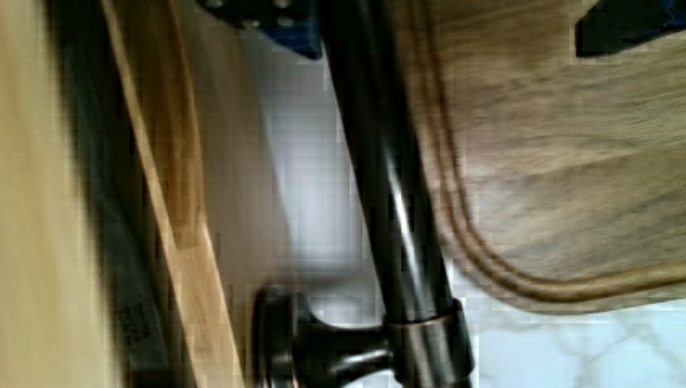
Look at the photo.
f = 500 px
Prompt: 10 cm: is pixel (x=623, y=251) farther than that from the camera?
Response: yes

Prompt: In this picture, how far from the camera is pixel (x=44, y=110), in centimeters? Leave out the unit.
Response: 11.0

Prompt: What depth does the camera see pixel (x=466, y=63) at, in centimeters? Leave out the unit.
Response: 21.5

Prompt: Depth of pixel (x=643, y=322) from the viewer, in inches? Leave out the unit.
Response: 9.1

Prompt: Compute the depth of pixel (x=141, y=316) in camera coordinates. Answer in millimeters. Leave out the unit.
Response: 123

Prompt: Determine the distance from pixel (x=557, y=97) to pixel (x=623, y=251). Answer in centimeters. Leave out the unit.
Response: 7.2

